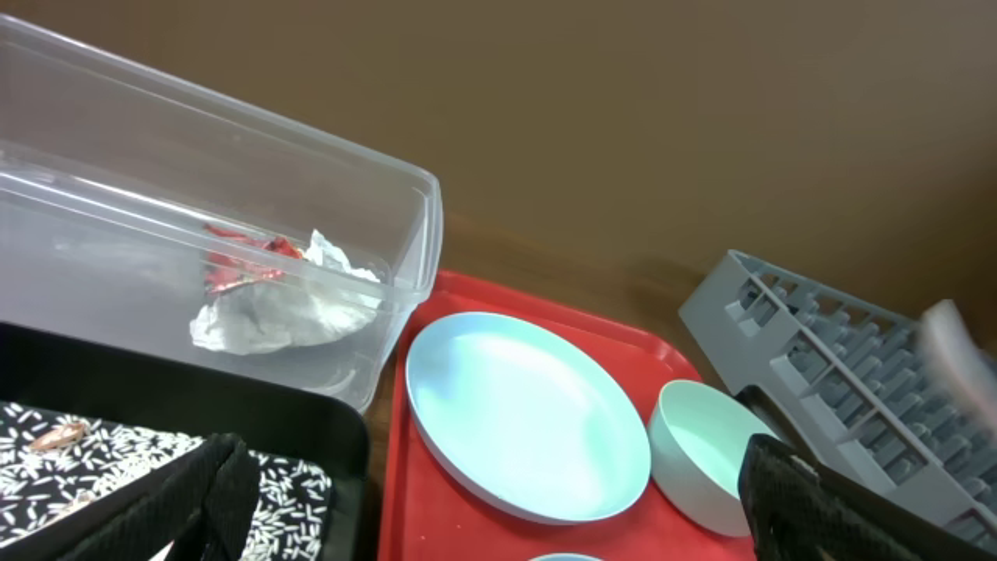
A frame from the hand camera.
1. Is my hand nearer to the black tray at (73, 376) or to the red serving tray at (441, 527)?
the red serving tray
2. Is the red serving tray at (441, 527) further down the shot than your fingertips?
yes
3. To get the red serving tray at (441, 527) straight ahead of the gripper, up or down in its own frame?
down
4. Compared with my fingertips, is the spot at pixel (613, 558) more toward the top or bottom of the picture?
bottom
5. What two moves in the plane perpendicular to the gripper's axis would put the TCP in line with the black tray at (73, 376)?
left 19.9 cm, then down 7.1 cm
